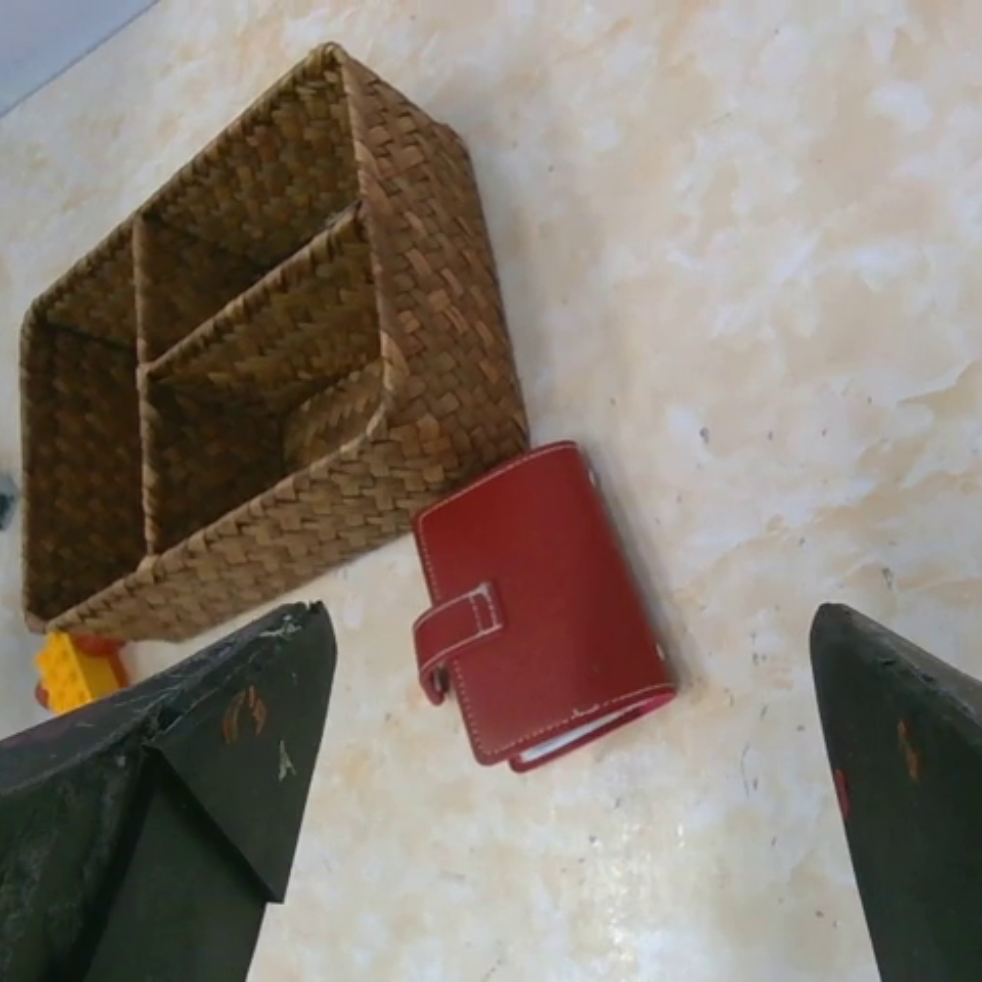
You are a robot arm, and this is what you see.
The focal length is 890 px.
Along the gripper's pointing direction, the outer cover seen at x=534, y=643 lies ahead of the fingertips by 8.3 cm.
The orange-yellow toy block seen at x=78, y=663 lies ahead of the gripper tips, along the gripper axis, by 16.5 cm.
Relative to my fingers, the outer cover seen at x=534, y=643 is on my left.
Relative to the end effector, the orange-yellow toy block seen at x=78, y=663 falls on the left.
